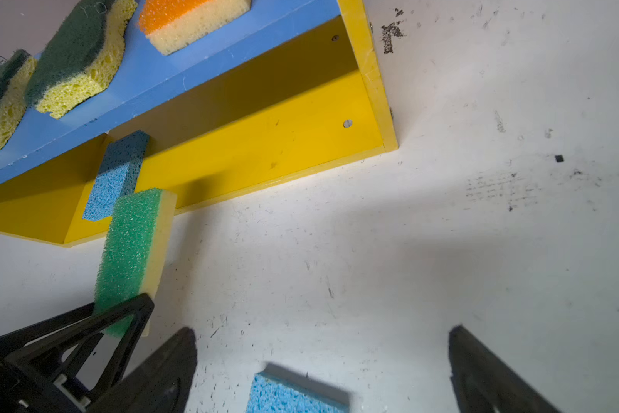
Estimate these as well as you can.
[request] Trimming the image from the bottom edge upward, which of the blue sponge at pixel (116,178) or the bright green sponge at pixel (135,250) stays visible longer?
[reply] the blue sponge
[request] Relative to the blue sponge at pixel (116,178), is the camera's pointing error a leftward one?
[reply] no
[request] If this photo were printed on thin paper and viewed from the back against a light, which side would the blue sponge at pixel (116,178) be on, right or left?
[reply] right
[request] Using the usual image convention with the origin at the top-left corner, which has a greater row index: the blue sponge at pixel (116,178) or the bright green sponge at pixel (135,250)?
[reply] the bright green sponge
[request] If a function returns true when its first argument is farther from the camera, does `check(the blue sponge at pixel (116,178), the bright green sponge at pixel (135,250))` return true?
[reply] yes
